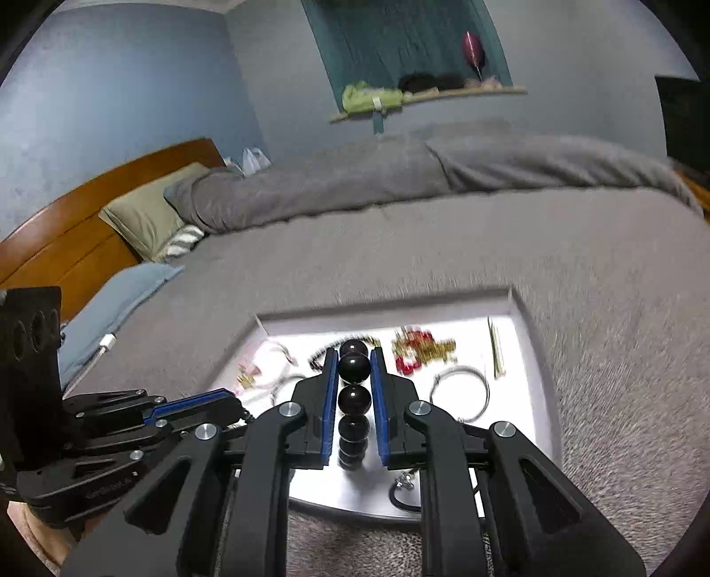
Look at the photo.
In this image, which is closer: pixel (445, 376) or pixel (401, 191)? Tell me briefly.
I'd say pixel (445, 376).

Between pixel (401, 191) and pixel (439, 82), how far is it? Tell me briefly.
183.3 cm

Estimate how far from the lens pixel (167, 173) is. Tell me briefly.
It's about 117.6 cm away.

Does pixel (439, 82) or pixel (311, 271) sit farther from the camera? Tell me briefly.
That would be pixel (439, 82).

